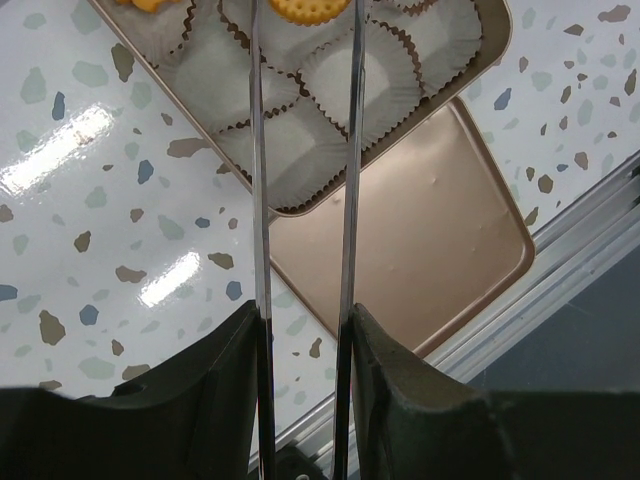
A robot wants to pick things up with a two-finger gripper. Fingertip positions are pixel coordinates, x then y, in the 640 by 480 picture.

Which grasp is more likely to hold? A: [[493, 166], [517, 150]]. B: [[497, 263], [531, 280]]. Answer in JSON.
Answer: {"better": "B", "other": "finger_hits_object"}

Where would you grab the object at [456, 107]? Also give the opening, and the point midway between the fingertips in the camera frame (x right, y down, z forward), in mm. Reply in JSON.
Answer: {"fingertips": [[505, 227], [531, 220]], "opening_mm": 28, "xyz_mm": [169, -17, 341]}

